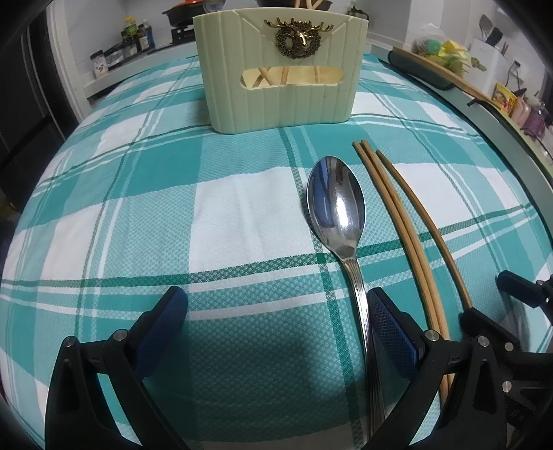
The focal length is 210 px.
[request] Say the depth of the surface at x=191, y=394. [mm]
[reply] Approximately 79 millimeters.
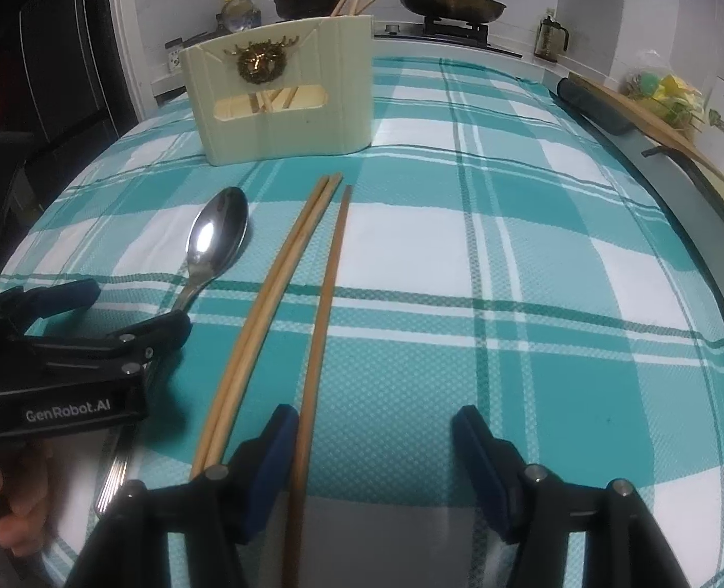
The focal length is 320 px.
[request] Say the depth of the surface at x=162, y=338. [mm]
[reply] Approximately 121 millimeters.
